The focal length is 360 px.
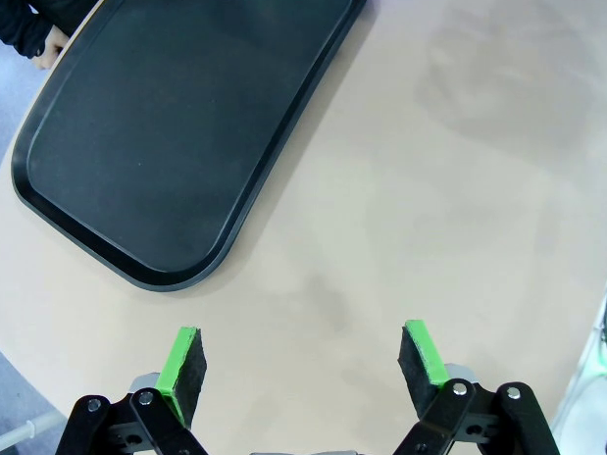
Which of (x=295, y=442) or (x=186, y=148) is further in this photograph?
(x=186, y=148)

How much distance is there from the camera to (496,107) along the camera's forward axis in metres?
0.26

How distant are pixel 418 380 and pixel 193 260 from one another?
0.19 metres

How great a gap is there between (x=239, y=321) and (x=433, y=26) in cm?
30.0

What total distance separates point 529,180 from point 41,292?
439mm

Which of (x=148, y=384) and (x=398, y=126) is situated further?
(x=398, y=126)

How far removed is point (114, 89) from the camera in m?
0.28

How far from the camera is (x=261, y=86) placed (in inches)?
10.59

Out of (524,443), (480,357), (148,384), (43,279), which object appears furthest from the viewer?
(43,279)

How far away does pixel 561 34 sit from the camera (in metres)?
0.26

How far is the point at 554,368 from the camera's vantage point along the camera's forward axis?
0.23 m

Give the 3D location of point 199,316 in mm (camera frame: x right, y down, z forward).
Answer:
(-77, 66, 251)

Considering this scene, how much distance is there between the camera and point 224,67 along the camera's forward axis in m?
0.27

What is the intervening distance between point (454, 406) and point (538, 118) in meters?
0.28

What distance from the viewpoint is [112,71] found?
11.17 inches

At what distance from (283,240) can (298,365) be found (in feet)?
0.30

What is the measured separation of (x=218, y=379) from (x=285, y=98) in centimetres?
22.1

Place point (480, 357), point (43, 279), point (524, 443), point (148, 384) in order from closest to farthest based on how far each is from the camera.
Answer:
point (524, 443), point (148, 384), point (480, 357), point (43, 279)

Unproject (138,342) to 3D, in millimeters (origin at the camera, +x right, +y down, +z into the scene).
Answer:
(-131, 91, 251)

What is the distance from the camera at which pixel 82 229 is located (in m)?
0.26

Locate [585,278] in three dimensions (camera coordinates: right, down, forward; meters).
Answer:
(0.242, 0.042, 0.233)

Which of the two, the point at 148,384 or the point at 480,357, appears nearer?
the point at 148,384

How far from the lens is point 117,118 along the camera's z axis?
0.904ft
